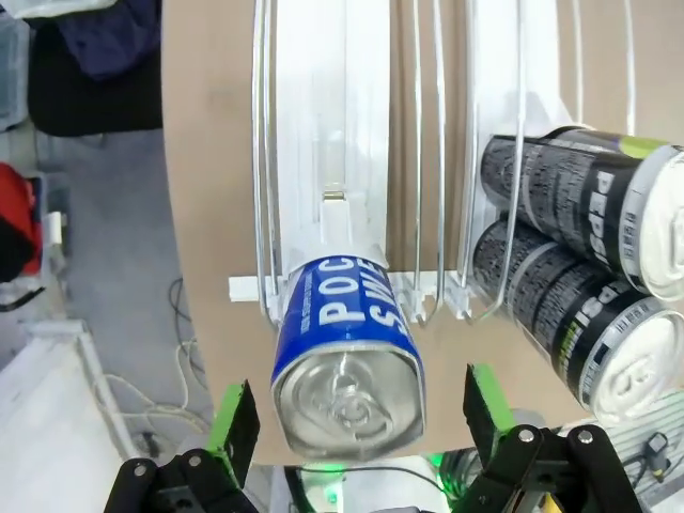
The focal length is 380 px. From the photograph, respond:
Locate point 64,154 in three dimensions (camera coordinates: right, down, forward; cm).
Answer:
(-96.1, -41.2, 100.5)

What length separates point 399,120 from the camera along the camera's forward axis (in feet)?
0.720

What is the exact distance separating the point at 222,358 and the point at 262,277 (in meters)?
0.077

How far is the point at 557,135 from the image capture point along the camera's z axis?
153 millimetres

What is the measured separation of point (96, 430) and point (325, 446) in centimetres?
162.9

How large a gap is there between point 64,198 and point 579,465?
146.4 centimetres

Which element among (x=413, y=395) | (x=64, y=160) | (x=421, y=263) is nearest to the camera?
(x=413, y=395)

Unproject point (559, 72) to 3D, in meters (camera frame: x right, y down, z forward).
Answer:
(0.143, -0.140, 0.212)

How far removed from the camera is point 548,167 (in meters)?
0.148

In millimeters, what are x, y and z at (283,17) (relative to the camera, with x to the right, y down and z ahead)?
(-39, -152, 189)

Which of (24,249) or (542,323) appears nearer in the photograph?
(542,323)

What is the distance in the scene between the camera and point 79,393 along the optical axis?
3.897 feet

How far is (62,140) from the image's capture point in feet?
3.247

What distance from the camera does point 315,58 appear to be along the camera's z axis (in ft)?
0.654

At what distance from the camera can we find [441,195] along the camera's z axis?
23.6 cm

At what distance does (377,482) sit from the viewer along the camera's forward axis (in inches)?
17.86

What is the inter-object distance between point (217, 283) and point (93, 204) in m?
1.155

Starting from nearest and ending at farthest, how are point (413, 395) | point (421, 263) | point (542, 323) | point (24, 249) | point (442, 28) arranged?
point (413, 395) → point (542, 323) → point (442, 28) → point (421, 263) → point (24, 249)

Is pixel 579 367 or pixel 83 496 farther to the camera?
pixel 83 496

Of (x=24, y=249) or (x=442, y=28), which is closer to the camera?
(x=442, y=28)

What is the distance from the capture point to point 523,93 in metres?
0.206

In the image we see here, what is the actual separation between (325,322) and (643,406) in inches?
5.59

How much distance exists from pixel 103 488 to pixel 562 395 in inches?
67.27
